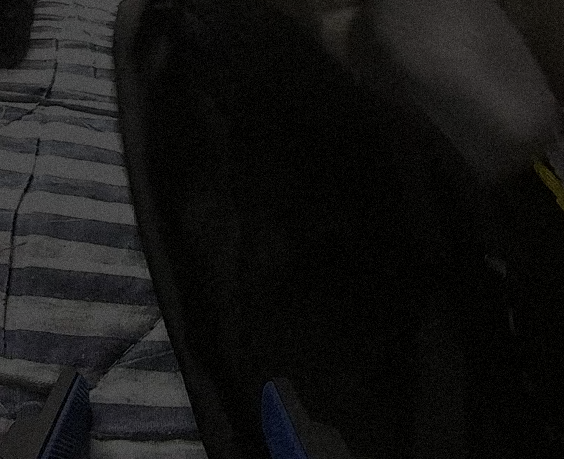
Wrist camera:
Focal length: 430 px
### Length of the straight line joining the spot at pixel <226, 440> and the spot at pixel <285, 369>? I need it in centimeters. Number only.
3.4

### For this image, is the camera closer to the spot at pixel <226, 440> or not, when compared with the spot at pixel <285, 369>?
yes

